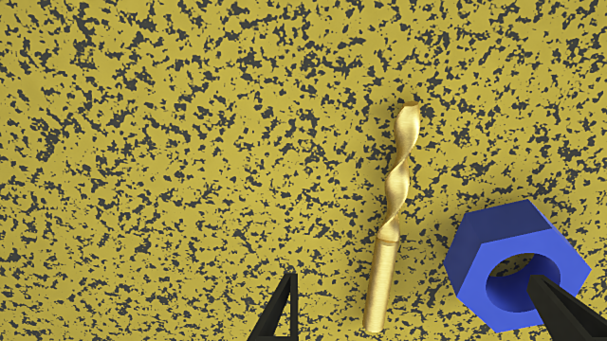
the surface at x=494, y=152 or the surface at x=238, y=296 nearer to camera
surface at x=494, y=152
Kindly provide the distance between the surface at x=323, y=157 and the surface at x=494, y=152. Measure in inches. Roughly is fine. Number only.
2
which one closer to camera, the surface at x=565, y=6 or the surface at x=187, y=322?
surface at x=565, y=6
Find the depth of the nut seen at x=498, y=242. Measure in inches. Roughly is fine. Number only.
6
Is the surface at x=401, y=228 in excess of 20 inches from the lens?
no
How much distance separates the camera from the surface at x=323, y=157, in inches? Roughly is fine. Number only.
7
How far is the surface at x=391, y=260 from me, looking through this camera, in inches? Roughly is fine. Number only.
7
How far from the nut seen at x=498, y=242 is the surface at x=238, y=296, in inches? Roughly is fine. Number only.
4
